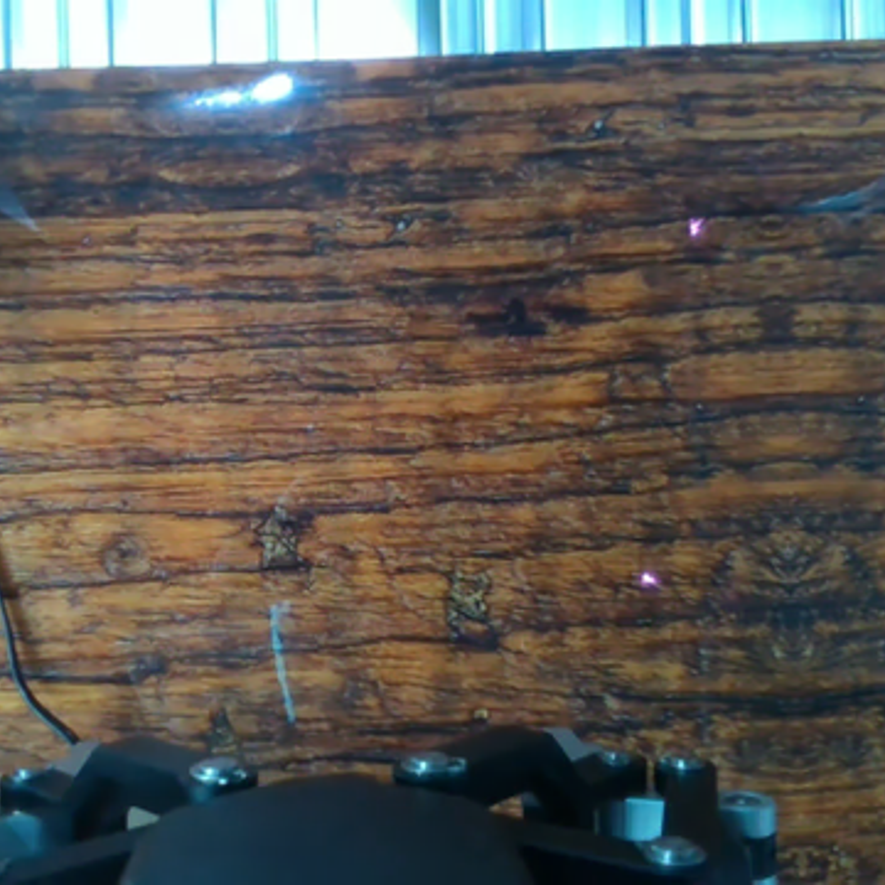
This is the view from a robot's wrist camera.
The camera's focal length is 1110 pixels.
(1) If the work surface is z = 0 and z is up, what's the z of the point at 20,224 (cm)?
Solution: 0.0 cm
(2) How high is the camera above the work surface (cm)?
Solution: 42.5 cm
